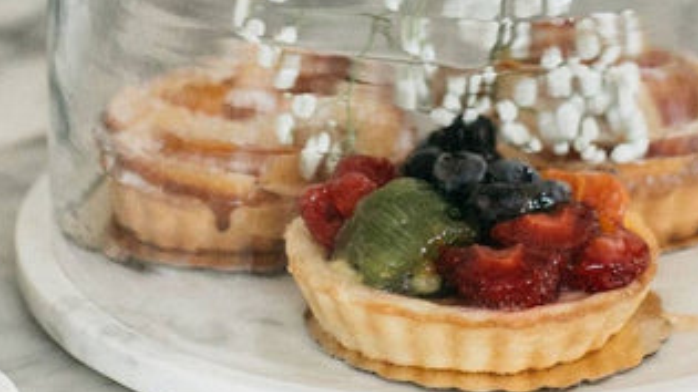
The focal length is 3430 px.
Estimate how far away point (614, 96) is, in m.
1.000
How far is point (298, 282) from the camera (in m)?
0.962
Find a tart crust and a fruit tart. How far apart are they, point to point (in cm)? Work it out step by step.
Tart crust: at (455, 322), depth ≈ 93.0 cm
Fruit tart: at (468, 264), depth ≈ 93.7 cm
Difference in the image plane ≈ 1.5 cm
Depth difference = 93.7 − 93.0 = 0.7 cm
Straight-line distance = √(difference in the image plane² + depth difference²) = √(1.5² + 0.7²) = 1.7 cm
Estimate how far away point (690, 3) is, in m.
0.985
